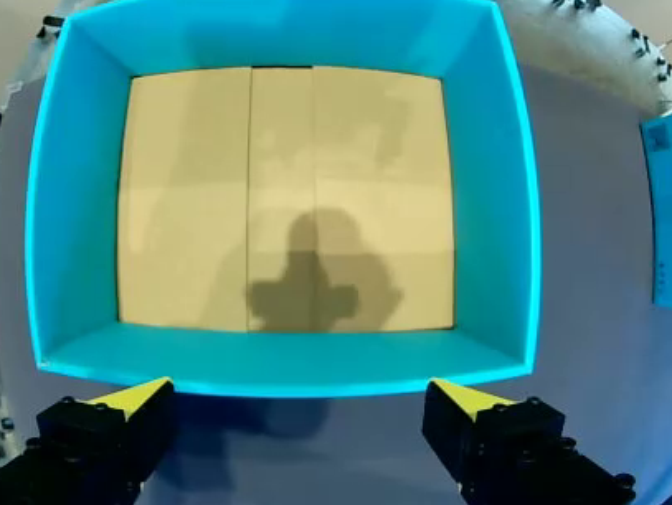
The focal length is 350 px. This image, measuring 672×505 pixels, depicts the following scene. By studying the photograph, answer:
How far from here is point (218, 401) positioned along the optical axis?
0.332 metres

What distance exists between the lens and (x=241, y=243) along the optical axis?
33.2 cm

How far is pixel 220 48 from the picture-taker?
0.953 ft

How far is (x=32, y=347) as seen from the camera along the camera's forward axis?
30.6 centimetres

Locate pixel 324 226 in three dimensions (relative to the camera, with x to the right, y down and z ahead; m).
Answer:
(-0.011, -0.025, 0.340)

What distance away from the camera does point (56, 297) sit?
21.2 cm

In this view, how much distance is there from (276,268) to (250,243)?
0.035m

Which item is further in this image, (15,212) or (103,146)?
(15,212)

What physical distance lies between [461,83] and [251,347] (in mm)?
320

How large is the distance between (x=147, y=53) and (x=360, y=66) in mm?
226

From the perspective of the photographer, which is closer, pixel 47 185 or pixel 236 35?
pixel 47 185

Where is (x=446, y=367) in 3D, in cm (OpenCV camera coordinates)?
(8.0, 8.1, 23.3)

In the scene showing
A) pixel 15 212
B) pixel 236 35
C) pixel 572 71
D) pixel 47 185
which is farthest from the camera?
pixel 572 71

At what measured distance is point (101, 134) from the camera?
0.275 metres

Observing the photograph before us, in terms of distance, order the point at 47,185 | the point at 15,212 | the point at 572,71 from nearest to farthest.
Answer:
1. the point at 47,185
2. the point at 15,212
3. the point at 572,71

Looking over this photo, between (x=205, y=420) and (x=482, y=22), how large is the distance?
479mm

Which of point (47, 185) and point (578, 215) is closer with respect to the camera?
point (47, 185)

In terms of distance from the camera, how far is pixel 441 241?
0.352 metres

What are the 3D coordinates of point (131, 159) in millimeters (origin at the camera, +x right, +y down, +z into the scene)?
(-218, -101, 319)

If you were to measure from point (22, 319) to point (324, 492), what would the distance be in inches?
17.24

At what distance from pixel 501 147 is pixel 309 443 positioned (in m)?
0.345

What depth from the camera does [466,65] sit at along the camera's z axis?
0.948ft

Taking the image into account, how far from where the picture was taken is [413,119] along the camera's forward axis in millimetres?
348
